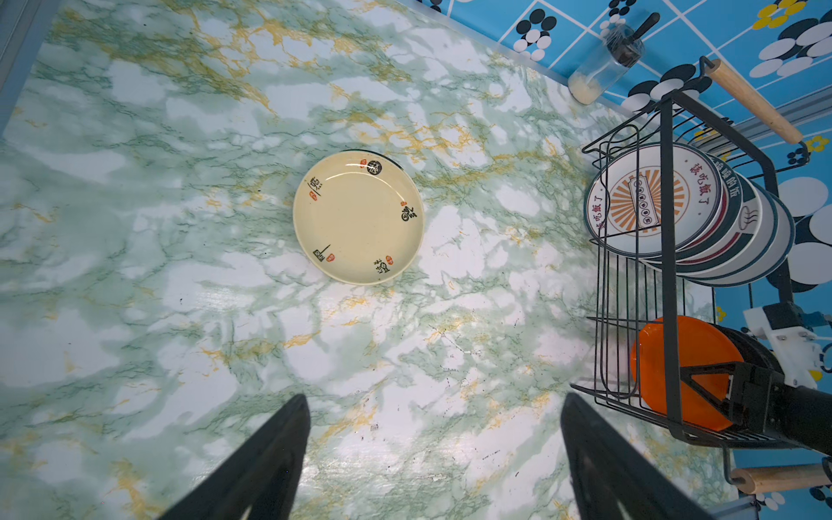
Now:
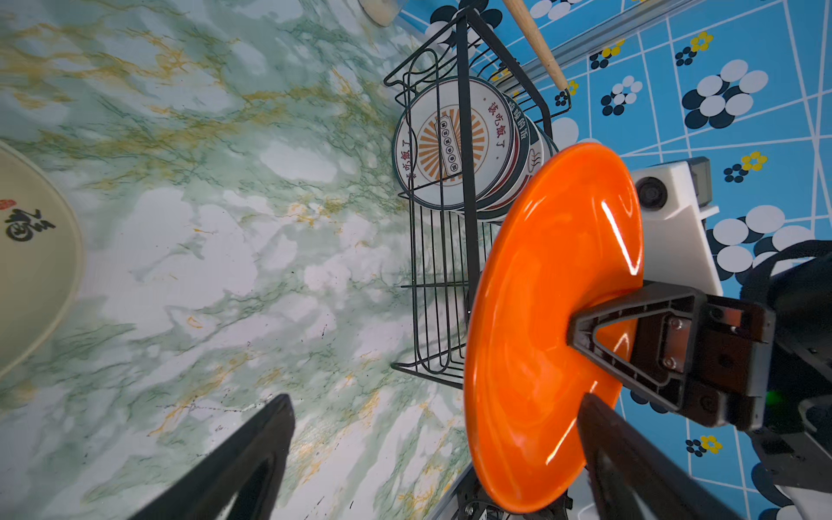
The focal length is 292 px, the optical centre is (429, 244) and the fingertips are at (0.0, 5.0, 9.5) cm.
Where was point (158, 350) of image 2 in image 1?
[435, 294]
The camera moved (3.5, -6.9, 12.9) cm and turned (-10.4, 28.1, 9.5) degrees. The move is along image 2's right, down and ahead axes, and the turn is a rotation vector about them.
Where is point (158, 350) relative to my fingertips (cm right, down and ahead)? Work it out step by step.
Same point in image 1: (435, 294)
Lens distortion: small
Corrected for the turn = (435, 294) rotated by (10.4, -28.1, -9.5) degrees = (287, 253)
Parallax in x = 287 − 158 = 129 px
Pixels from centre = 287 − 429 = -142 px
Depth = (focal length × move right − pixels from centre × move ahead) ÷ parallax = (292 × 3.5 − (-142) × 12.9) ÷ 129 = (1022 − (-1831.8)) ÷ 129 = 2853.8 ÷ 129 = 22.1 cm
Right of the camera ≈ -20.7 cm
Down from the camera ≈ 7.6 cm
From the fingertips = (right, down, depth) − fingertips = (-20.7, 7.6, 22.1) − (0.0, 5.0, 9.5) = (-20.7, 2.6, 12.6) cm
If I closed now, would that point be between the fingertips? no
